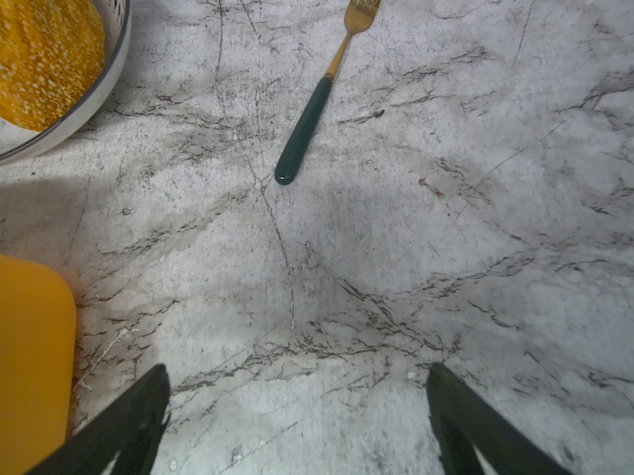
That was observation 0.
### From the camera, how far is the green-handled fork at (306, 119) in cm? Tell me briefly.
Depth: 19.0 centimetres.

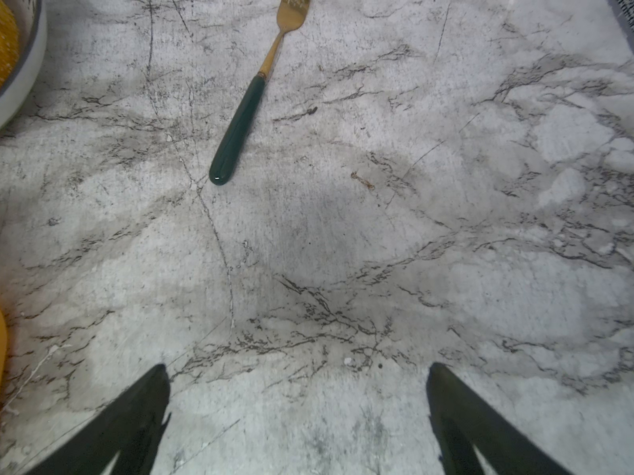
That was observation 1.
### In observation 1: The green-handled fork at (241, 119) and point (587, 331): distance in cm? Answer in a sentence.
The distance is about 25.9 centimetres.

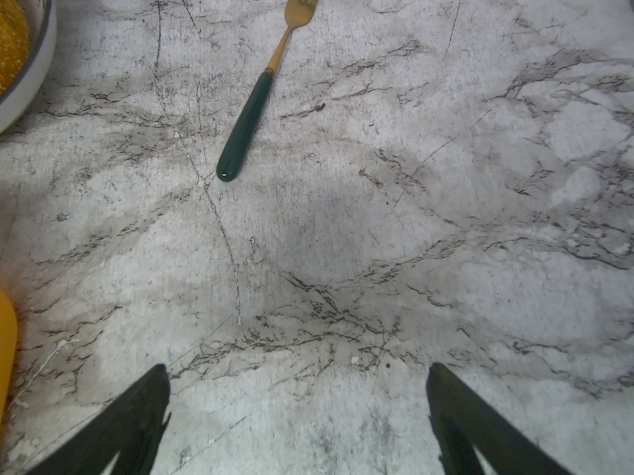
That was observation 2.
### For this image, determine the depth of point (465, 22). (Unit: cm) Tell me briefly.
22.5 centimetres or so.

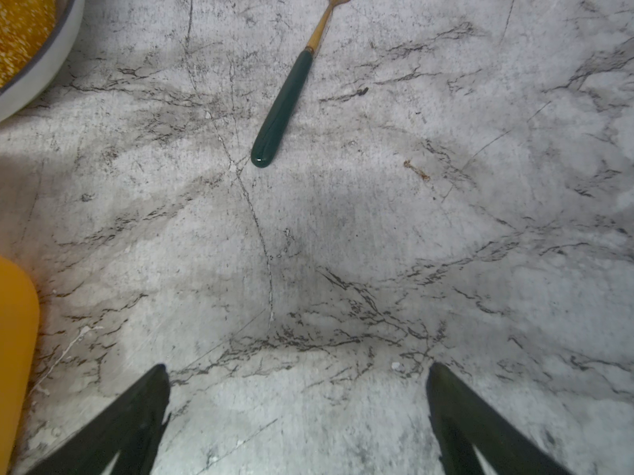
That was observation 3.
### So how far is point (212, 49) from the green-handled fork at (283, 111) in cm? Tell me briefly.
8.0 centimetres

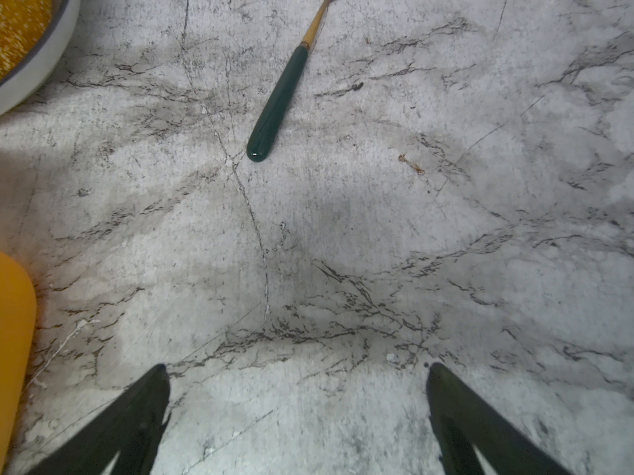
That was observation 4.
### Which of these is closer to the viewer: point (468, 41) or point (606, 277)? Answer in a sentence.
Point (606, 277) is closer to the camera.

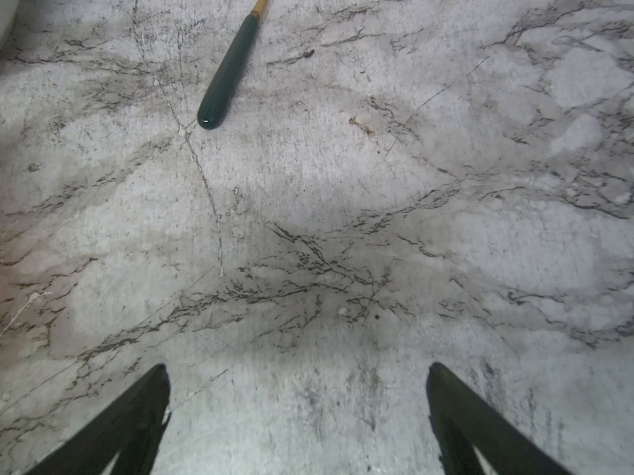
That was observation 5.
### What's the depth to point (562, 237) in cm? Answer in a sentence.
Its depth is about 17.2 centimetres.

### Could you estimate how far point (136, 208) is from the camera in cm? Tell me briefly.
About 16.0 centimetres from the camera.

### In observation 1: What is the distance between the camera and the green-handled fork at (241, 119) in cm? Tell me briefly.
Estimated at 18.7 centimetres.

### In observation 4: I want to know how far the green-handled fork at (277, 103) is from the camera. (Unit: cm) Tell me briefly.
Roughly 17.4 centimetres.

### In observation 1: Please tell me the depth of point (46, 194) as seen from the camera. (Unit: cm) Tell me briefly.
17.6 centimetres.

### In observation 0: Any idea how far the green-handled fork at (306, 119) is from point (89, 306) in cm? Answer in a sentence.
That's roughly 19.3 centimetres.

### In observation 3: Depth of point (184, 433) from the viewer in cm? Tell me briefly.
Maybe 14.3 centimetres.

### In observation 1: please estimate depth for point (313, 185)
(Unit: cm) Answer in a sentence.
Point (313, 185) sits about 19.0 centimetres away.

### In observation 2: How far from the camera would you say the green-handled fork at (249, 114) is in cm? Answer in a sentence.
The green-handled fork at (249, 114) sits about 18.7 centimetres away.

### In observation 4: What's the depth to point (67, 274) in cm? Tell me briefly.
Depth: 15.6 centimetres.

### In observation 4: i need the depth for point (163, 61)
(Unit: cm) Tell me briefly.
Looks like 18.8 centimetres.

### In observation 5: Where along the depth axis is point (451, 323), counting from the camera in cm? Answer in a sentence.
Its depth is about 15.8 centimetres.

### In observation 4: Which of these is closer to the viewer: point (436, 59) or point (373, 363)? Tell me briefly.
Point (373, 363), I think.

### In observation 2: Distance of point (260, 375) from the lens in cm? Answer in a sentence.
It's 16.0 centimetres away.

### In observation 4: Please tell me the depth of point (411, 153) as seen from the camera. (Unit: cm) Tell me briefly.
Depth: 18.0 centimetres.

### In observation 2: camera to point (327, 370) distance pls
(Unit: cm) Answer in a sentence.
I'd estimate 16.2 centimetres.

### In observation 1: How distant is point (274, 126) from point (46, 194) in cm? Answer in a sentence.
It's about 17.0 centimetres.

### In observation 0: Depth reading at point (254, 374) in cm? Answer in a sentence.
Its depth is about 16.2 centimetres.

